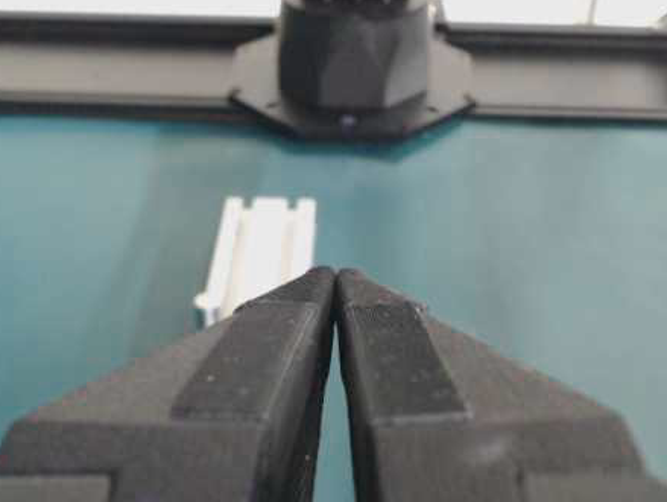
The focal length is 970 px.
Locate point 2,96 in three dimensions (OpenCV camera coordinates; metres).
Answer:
(-0.290, -0.135, 0.855)

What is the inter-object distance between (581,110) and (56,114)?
1.516 ft

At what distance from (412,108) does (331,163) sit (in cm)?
9.4

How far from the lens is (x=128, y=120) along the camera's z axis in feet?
2.777

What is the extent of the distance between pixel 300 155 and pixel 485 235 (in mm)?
183

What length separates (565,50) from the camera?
3.268 feet

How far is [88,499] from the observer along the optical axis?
0.083 meters

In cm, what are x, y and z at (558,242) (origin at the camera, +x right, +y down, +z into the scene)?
(16.0, -0.6, 68.3)

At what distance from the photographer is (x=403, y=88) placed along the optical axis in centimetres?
81.4

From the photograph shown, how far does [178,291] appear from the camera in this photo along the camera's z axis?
62.5 centimetres

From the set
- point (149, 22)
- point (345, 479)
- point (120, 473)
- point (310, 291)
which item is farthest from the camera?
point (149, 22)

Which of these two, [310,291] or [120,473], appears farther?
[310,291]

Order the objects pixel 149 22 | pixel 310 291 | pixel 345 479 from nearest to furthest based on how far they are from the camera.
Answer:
pixel 310 291 < pixel 345 479 < pixel 149 22

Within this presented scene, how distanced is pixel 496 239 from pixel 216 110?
0.943 ft

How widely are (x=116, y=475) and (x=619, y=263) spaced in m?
0.611

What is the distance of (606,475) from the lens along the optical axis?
0.086 meters

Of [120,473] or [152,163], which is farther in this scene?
[152,163]

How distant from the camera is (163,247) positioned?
2.194ft

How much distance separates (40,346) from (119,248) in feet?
0.369

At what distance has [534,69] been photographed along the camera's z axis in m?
0.949

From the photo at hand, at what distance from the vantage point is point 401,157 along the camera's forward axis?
795 millimetres

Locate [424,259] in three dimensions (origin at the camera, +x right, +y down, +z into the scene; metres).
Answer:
(0.062, 0.006, 0.661)

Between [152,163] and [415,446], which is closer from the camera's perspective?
[415,446]
